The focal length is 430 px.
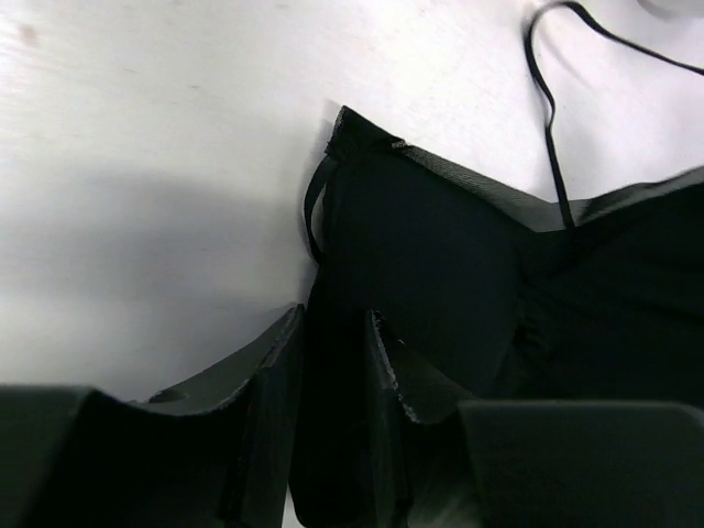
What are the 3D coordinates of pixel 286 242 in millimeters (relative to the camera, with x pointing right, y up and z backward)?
(-21, 8, -142)

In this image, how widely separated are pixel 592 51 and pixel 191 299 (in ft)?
0.779

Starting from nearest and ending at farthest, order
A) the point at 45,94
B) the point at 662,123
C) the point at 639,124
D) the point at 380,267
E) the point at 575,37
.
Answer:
the point at 45,94
the point at 380,267
the point at 575,37
the point at 639,124
the point at 662,123

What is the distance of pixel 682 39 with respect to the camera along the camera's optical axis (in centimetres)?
29.1

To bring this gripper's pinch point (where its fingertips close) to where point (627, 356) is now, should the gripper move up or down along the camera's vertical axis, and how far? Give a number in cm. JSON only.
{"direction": "down", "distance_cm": 2.4}

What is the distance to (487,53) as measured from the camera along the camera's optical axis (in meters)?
0.179

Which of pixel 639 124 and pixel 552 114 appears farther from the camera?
pixel 639 124

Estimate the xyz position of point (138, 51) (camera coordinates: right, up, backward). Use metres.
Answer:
(-0.052, 0.053, -0.104)

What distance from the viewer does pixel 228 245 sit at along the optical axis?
0.426 ft

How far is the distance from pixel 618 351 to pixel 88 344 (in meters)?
0.215

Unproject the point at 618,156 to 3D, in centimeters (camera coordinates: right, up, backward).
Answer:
(17.3, 7.1, -27.4)

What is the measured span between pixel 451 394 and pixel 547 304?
15.5 centimetres

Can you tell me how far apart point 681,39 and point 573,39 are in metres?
0.142

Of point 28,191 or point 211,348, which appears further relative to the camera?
point 211,348

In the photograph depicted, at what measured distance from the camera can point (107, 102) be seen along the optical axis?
10.3 centimetres

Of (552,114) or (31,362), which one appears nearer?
(31,362)

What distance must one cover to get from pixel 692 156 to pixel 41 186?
17.67 inches

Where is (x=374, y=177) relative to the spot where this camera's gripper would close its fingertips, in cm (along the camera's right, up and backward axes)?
(1.5, 5.0, -0.7)

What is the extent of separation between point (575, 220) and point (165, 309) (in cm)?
19.8

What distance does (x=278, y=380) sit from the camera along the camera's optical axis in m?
0.097

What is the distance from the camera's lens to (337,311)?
15.6 cm

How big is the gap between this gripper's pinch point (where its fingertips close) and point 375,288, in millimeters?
23

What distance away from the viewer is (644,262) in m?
0.186

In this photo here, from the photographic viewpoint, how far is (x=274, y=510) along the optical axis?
0.317 feet

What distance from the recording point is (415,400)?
0.073m

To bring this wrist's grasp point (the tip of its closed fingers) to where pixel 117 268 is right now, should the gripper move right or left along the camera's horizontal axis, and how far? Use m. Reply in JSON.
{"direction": "left", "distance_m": 0.056}

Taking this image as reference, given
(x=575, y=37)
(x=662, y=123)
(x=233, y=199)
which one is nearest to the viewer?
(x=233, y=199)
